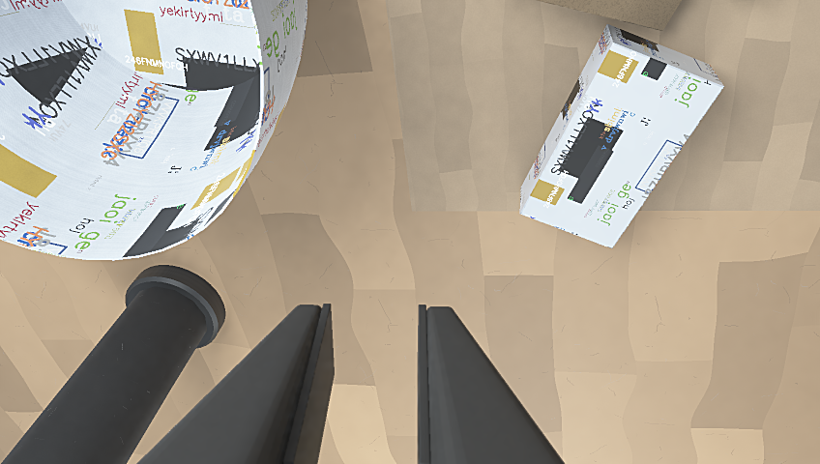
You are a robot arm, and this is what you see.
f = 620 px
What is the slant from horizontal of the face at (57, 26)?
about 69°
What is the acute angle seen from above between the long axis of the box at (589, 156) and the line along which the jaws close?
about 72°
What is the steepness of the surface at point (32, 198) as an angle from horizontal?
about 85°
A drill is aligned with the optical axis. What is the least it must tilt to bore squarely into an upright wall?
about 54°
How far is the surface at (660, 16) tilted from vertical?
about 58°
